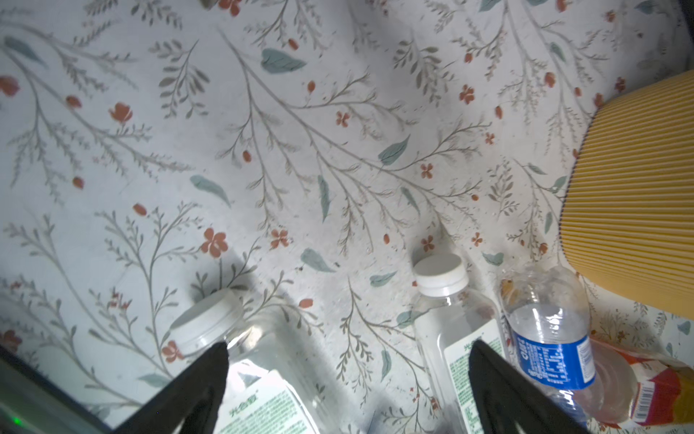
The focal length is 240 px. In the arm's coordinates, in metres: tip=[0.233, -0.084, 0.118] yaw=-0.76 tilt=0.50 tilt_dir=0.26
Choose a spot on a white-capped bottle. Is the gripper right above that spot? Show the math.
White-capped bottle: at (456, 315)
Where the gripper would land: (308, 278)
Gap right in the image ~ 0.108 m
Gap up in the image ~ -0.025 m
Image right, in the arm's axes = (cos(yaw), sin(yaw)) = (cos(-0.76), sin(-0.76)) = (0.725, -0.689)
Image up, in the arm's axes = (-sin(yaw), cos(yaw)) = (0.689, 0.725)
Move = gap right * image right + gap up * image up = 0.108 * (0.725, -0.689) + (-0.025) * (0.689, 0.725) = (0.061, -0.093) m
Target = tip + move = (0.233, -0.084) + (0.061, -0.093) = (0.294, -0.177) m
Distance to move = sqrt(0.061**2 + (-0.093)**2) = 0.111 m
Lined up (within 0.02 m)? 0.111 >= 0.02, so no
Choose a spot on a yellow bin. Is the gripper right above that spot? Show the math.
Yellow bin: at (627, 213)
Where the gripper would land: (308, 278)
Gap right in the image ~ 0.271 m
Gap up in the image ~ 0.048 m
Image right, in the arm's axes = (cos(yaw), sin(yaw)) = (cos(-0.76), sin(-0.76)) = (0.725, -0.689)
Image up, in the arm's axes = (-sin(yaw), cos(yaw)) = (0.689, 0.725)
Move = gap right * image right + gap up * image up = 0.271 * (0.725, -0.689) + 0.048 * (0.689, 0.725) = (0.230, -0.152) m
Target = tip + move = (0.233, -0.084) + (0.230, -0.152) = (0.463, -0.236) m
Distance to move = sqrt(0.230**2 + (-0.152)**2) = 0.276 m
Lined up (within 0.02 m)? 0.276 >= 0.02, so no
